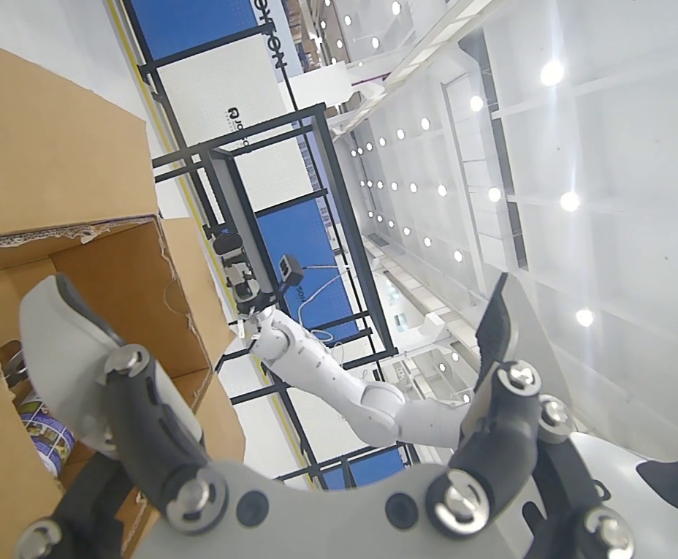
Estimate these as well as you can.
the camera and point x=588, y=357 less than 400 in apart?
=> Yes
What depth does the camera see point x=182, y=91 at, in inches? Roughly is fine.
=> 107 in
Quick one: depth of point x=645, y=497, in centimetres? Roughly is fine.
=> 40 cm
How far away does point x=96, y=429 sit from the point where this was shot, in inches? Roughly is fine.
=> 3 in
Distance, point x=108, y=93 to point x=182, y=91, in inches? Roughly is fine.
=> 31 in
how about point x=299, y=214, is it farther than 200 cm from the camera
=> Yes
